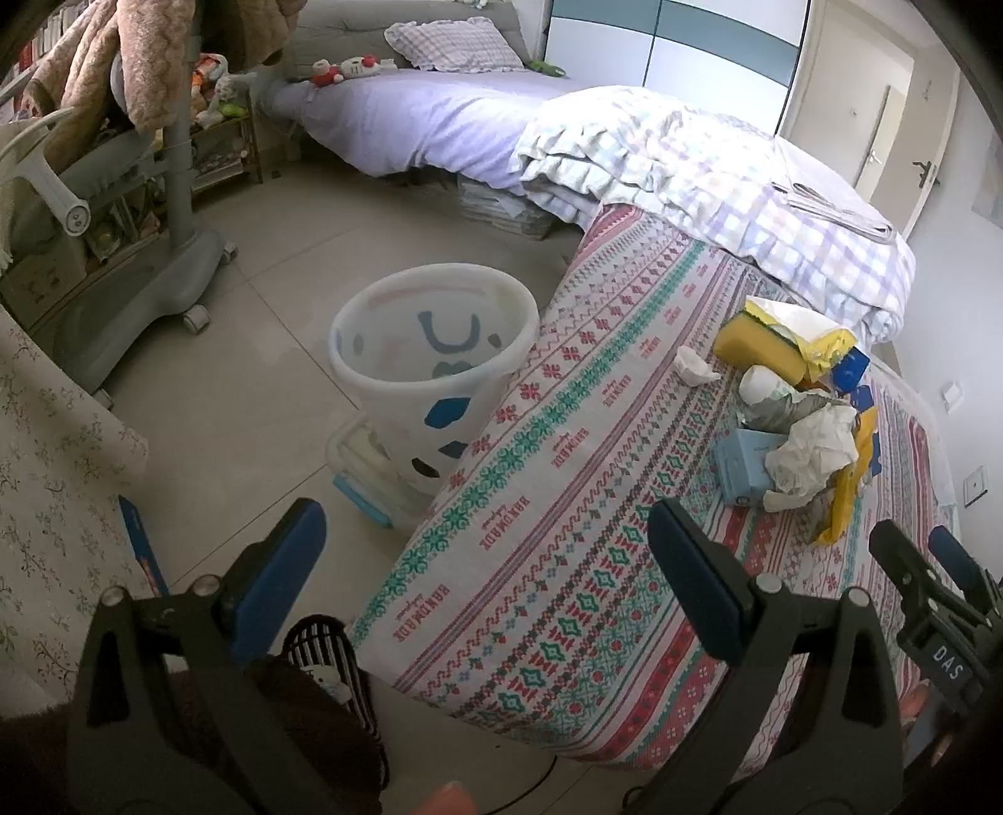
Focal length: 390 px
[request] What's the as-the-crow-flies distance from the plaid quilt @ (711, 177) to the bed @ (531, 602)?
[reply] Best guess: 22.6 inches.
